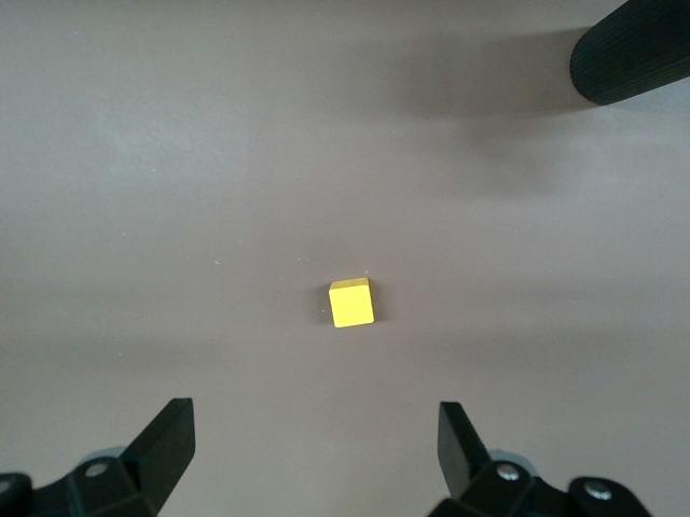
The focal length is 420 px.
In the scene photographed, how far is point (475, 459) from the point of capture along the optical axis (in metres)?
0.11

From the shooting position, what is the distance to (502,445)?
1.938 ft

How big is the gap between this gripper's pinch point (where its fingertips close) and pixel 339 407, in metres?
0.45

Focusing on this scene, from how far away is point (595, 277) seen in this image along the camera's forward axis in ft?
1.80

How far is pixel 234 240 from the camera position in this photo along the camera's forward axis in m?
0.55

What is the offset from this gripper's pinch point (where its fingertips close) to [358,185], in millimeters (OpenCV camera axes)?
(25, -155, 373)

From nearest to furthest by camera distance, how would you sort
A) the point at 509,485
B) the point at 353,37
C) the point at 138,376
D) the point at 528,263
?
the point at 509,485 < the point at 353,37 < the point at 528,263 < the point at 138,376

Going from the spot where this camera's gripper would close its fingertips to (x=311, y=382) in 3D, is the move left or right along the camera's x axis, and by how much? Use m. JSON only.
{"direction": "left", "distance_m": 0.040}

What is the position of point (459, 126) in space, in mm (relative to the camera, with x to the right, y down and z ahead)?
(141, -168, 522)

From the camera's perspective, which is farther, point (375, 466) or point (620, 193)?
point (375, 466)

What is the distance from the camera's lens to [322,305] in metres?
0.56

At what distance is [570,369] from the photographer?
1.870ft

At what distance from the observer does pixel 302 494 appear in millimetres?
613

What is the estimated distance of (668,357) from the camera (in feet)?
1.85

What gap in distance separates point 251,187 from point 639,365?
578mm

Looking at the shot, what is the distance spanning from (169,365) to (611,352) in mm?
612

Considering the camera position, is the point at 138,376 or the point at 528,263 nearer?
the point at 528,263

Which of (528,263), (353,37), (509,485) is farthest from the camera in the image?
(528,263)

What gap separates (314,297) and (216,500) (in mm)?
349

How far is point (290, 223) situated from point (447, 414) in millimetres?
436

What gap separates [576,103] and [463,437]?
20.73 inches

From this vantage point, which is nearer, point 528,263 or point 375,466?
point 528,263

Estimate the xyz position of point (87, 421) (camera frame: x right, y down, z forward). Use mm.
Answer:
(-378, 236, 602)

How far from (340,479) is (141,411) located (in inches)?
11.97

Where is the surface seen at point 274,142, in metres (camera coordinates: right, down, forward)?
(-0.093, -0.150, 0.530)

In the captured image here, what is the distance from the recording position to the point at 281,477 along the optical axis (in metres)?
0.61

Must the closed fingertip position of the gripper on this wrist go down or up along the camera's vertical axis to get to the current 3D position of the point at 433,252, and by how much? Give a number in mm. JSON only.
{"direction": "up", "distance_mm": 70}
